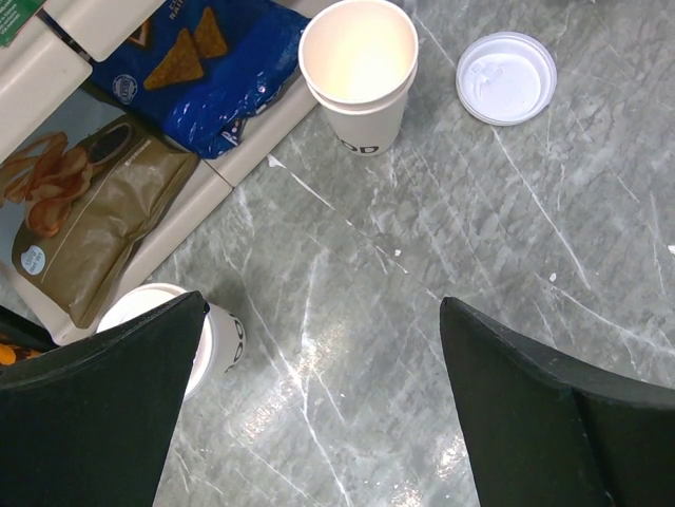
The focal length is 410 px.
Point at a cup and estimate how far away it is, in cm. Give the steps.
Pixel: (357, 57)
Opposite edges: (306, 78), (413, 78)
Apparent size = 413 - 306 = 107 px
True size ≈ 8.0 cm
Depth = focal length · true size / apparent size = 410 · 8.0 / 107 = 30.7 cm
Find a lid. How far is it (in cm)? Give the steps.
Pixel: (507, 76)
Opposite edges: (457, 78), (556, 78)
Apparent size = 556 - 457 = 99 px
True size ≈ 9.3 cm
Depth = focal length · true size / apparent size = 410 · 9.3 / 99 = 38.5 cm
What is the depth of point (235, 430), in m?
0.39
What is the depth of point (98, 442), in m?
0.09
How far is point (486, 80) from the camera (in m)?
0.41
